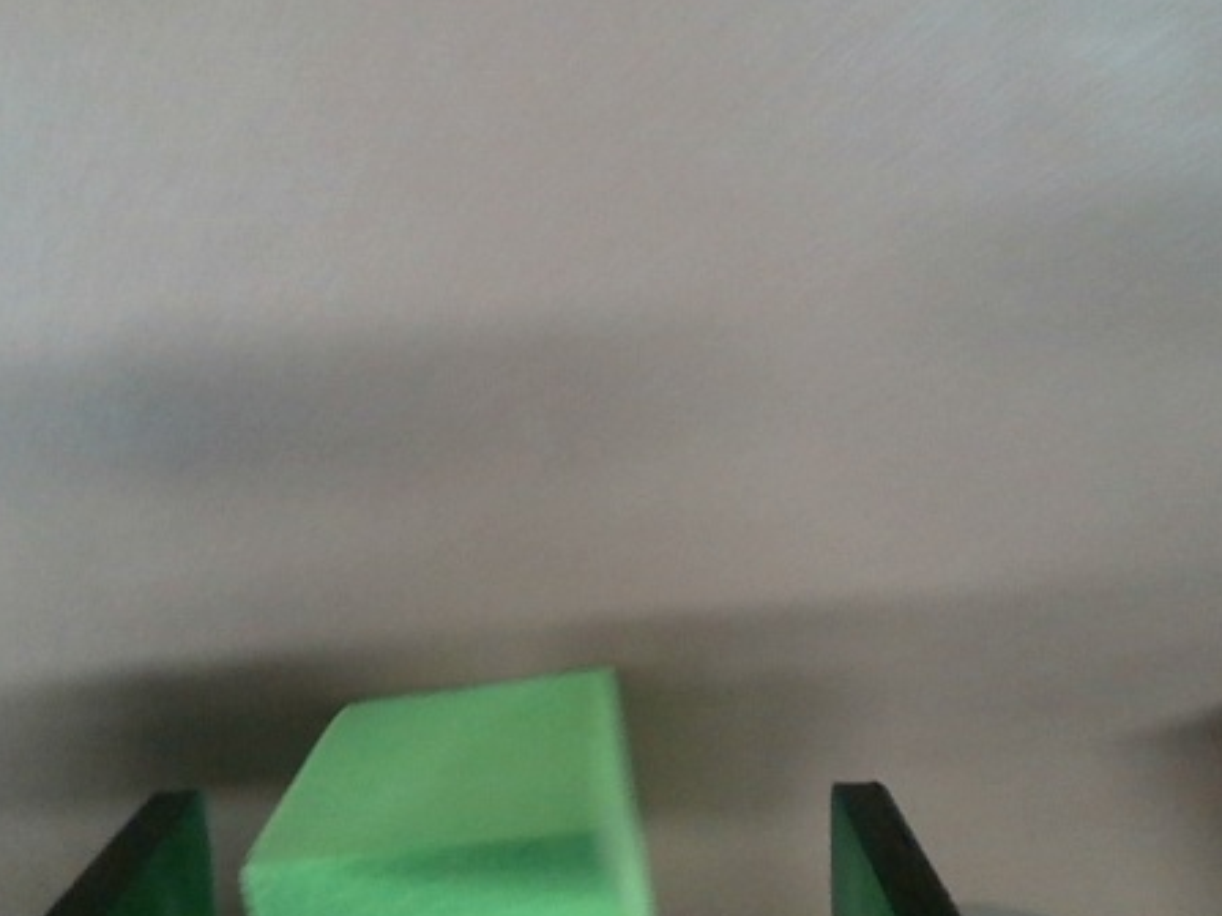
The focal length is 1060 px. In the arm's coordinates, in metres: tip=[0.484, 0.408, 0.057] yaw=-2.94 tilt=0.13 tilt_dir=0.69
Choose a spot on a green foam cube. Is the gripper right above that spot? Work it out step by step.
Green foam cube: pixel (460, 903)
Where the gripper would land: (532, 777)
Error right in the image ≈ -0.010 m
Error up in the image ≈ -0.015 m
Image right, in the arm's axes = (cos(yaw), sin(yaw)) = (cos(-2.94), sin(-2.94)) = (-0.980, -0.200)
Image up, in the arm's axes = (-sin(yaw), cos(yaw)) = (0.200, -0.980)
Move = error right * image right + error up * image up = -0.010 * (-0.980, -0.200) + (-0.015) * (0.200, -0.980) = (0.007, 0.017) m
Goal = tip + move = (0.484, 0.408) + (0.007, 0.017) = (0.491, 0.425) m
Distance to move = sqrt(0.007^2 + 0.017^2) = 0.018 m
Lined up (within 0.02 m)? 0.018 < 0.02, so yes
